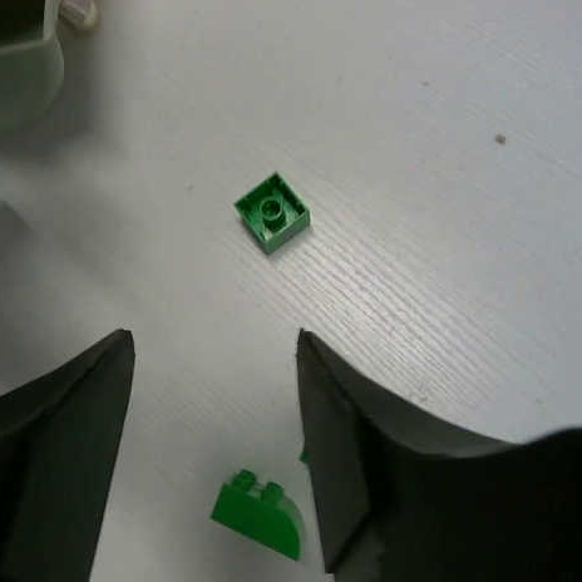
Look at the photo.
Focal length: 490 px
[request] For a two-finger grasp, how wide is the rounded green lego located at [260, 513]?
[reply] 32 mm.
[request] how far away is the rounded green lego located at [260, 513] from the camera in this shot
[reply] 242 mm.
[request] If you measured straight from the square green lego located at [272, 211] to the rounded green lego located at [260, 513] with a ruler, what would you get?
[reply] 166 mm.
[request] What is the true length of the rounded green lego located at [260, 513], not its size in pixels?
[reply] 45 mm.
